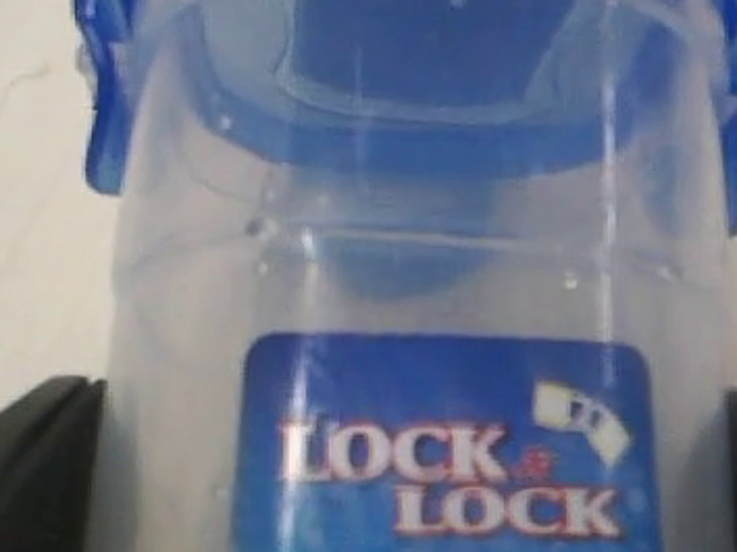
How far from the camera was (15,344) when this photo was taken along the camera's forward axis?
184 millimetres

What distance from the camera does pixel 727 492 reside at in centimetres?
10.8

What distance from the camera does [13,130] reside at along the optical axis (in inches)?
8.06

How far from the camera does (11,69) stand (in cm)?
21.1

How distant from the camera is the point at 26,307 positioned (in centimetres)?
18.7
